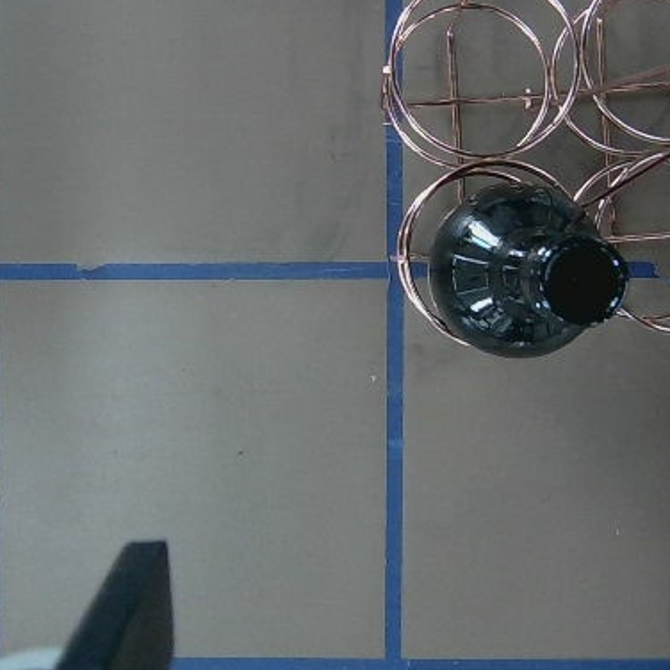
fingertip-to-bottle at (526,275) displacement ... Right by 2 in, then up by 2 in, then forward by 4 in.
